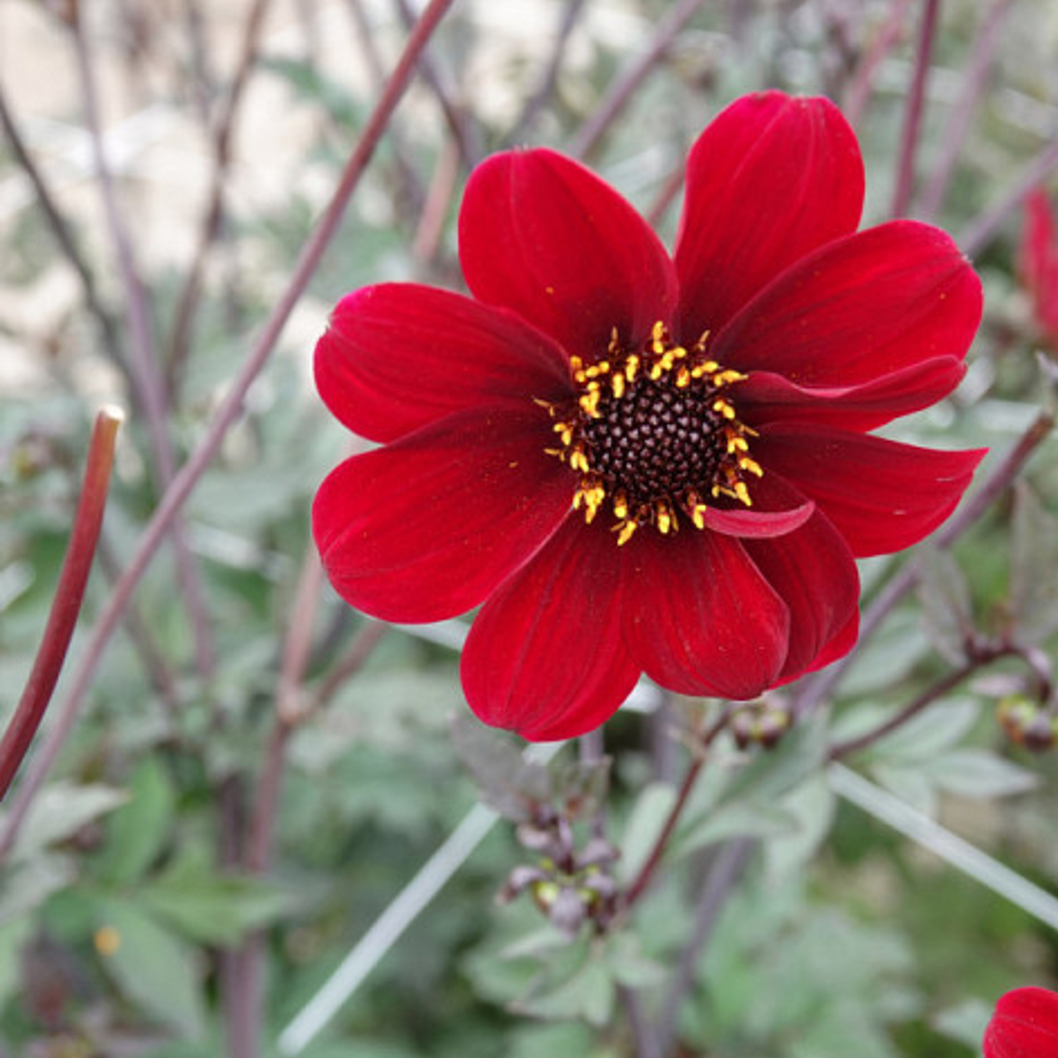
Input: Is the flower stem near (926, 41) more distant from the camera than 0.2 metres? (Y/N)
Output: Y
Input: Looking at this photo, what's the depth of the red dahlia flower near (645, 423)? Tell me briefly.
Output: Looks like 0.324 metres.
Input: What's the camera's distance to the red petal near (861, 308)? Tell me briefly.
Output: Around 0.308 metres.
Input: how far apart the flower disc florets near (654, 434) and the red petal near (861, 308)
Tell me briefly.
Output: Best guess: 0.034 metres.
